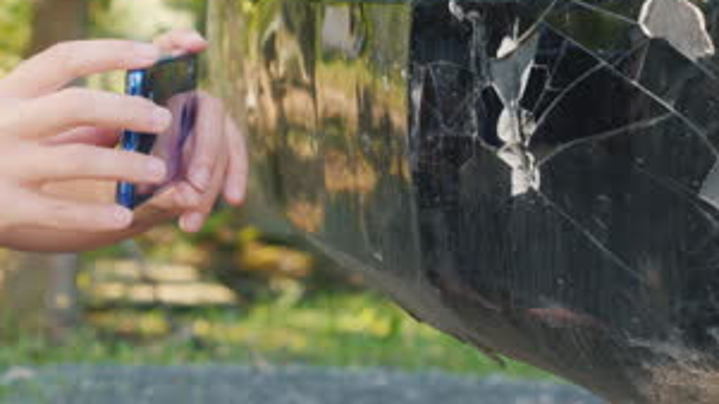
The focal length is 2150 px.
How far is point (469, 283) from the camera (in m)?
0.97
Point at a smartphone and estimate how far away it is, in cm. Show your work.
Location: (170, 139)
Endpoints: (137, 206), (180, 56)
Apparent size = √((180 - 137)² + (206 - 56)²) = 156 px
Real size ≈ 7.3 cm
Distance from the camera = focal length · real size / apparent size = 2150 · 7.3 / 156 = 100.6 cm
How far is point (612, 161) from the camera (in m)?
0.89
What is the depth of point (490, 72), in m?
0.94
